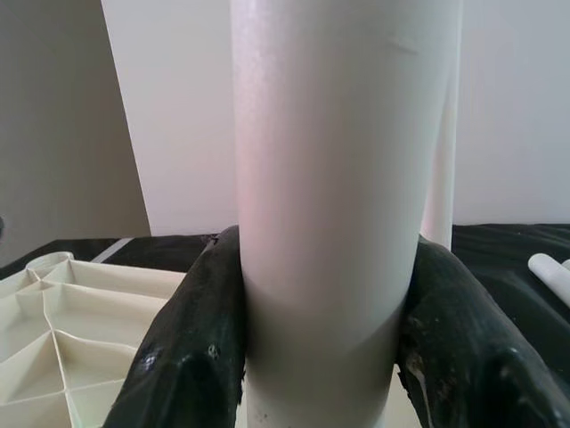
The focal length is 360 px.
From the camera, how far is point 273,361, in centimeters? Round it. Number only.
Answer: 7
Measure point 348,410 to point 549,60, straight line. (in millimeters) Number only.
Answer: 495
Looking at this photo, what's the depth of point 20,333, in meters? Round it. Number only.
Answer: 0.37
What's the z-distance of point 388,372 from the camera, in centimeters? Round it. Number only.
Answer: 7
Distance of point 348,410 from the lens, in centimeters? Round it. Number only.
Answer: 7
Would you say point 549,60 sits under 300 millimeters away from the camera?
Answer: No.
